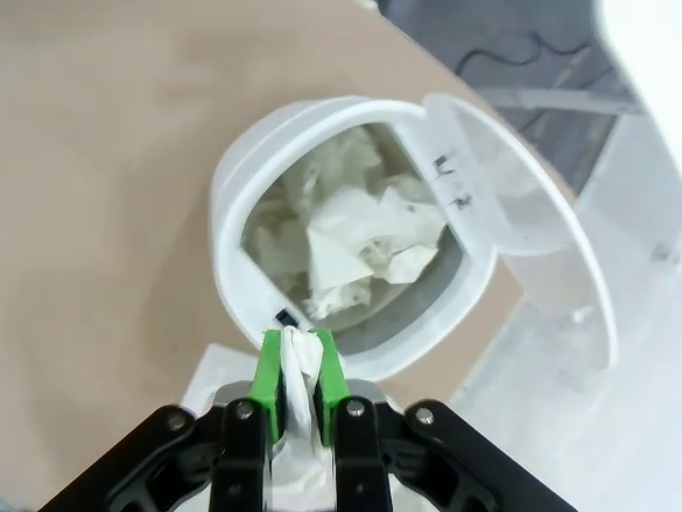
From the camera, how far is the point at x=286, y=145? Answer in a sentence. From the lens, the point at x=286, y=145 is about 0.165 m away.
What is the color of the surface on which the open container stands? Tan or light brown
Figure out whether the point at x=12, y=198 or the crumpled paper seen at x=299, y=372 is nearer the camera. Answer in a sentence. Between the crumpled paper seen at x=299, y=372 and the point at x=12, y=198, the lens is nearest to the crumpled paper seen at x=299, y=372.
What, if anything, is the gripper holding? The gripper is holding a piece of white, crumpled material that resembles tissue or a wipe.
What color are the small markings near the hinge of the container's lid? Black
The crumpled paper seen at x=299, y=372 is how far from the point at x=681, y=385? Answer in a sentence. The crumpled paper seen at x=299, y=372 lies at a distance from the point at x=681, y=385 of about 1.344 m.
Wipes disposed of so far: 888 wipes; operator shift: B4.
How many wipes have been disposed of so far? 888 wipes
Compute the depth of the point at x=50, y=47 in camera coordinates. Answer in a sentence. Seen from the camera, the point at x=50, y=47 lies at a depth of 0.215 m.
